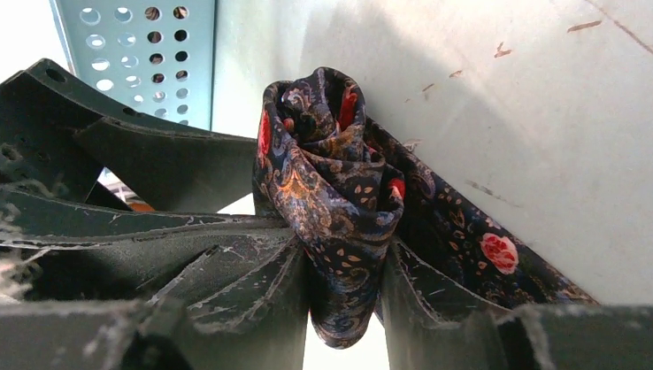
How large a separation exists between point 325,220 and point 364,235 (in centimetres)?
1.2

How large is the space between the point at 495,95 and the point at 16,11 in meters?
0.52

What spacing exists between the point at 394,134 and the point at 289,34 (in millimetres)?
80

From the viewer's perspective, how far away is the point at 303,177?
11.1 cm

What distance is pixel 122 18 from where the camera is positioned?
216 millimetres

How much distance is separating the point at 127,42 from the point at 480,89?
210 mm

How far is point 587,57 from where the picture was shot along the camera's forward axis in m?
0.08

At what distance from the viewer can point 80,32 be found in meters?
0.21

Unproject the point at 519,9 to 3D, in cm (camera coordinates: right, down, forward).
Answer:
(4.6, -4.2, 8.8)

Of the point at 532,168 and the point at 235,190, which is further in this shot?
the point at 235,190

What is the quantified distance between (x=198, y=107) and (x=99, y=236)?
18.6 cm

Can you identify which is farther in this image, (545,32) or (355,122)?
(355,122)

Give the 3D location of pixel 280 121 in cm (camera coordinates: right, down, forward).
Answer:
(-1.5, -2.0, 12.2)

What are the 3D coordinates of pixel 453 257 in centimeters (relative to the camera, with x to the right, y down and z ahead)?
(4.1, 2.3, 12.0)

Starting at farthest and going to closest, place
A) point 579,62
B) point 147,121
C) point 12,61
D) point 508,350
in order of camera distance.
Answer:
point 12,61
point 147,121
point 579,62
point 508,350

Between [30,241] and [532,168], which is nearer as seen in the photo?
[532,168]

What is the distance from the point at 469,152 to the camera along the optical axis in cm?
11.0

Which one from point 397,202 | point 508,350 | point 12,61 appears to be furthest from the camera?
point 12,61

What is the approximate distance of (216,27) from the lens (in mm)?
255

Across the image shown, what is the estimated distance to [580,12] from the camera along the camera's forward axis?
0.08 meters

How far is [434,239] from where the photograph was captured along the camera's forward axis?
0.12 meters

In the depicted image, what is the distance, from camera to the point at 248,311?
0.242ft

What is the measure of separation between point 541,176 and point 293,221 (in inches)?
2.77
